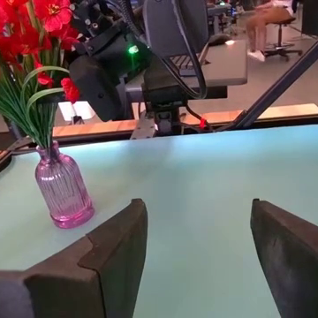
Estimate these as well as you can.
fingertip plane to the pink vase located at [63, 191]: 264 mm
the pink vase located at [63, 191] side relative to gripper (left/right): Left
